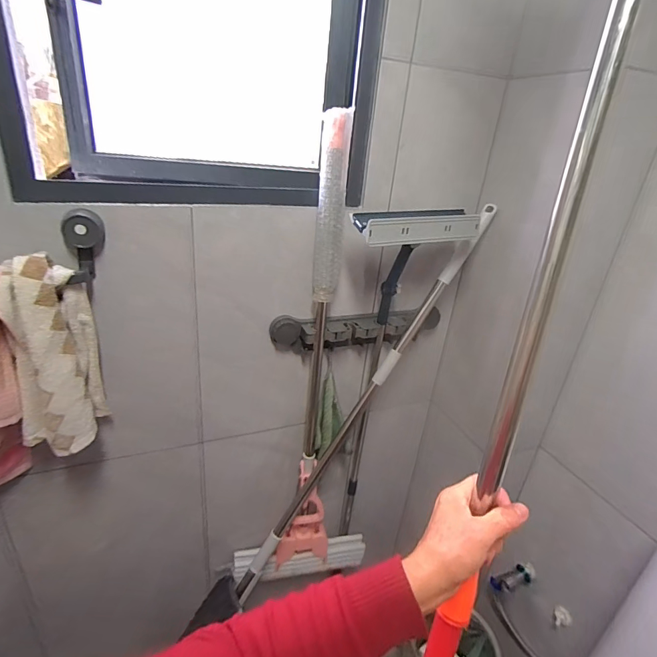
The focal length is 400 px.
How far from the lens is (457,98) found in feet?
2.668

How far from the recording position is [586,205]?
0.842 meters

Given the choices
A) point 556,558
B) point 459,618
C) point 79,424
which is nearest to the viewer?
point 459,618

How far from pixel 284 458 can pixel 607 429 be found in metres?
0.808

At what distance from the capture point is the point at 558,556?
42.57 inches

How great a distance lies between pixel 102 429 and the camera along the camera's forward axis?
82.5cm

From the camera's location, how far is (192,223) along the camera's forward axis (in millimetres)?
714

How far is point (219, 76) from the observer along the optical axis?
104.0 cm

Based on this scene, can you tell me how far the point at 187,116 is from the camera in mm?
1017

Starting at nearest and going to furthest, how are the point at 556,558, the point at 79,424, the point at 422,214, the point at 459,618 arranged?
1. the point at 459,618
2. the point at 79,424
3. the point at 422,214
4. the point at 556,558

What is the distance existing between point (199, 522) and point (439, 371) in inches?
31.16

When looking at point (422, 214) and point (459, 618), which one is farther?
point (422, 214)

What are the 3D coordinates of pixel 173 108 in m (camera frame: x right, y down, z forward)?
(-0.399, -0.568, 0.983)

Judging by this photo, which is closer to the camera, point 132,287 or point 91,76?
point 132,287

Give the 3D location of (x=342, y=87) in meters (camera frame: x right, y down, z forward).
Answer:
(0.028, -0.476, 0.764)

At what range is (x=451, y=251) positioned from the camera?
94.0 cm

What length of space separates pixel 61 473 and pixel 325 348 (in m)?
0.659

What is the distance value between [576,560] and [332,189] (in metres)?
1.086

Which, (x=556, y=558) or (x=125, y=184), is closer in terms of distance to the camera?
(x=125, y=184)

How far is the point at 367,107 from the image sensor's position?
0.759 m

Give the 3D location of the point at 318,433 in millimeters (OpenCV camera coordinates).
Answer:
(-27, 261, 1000)

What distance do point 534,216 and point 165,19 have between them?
97.9 centimetres

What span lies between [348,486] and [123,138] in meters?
1.126
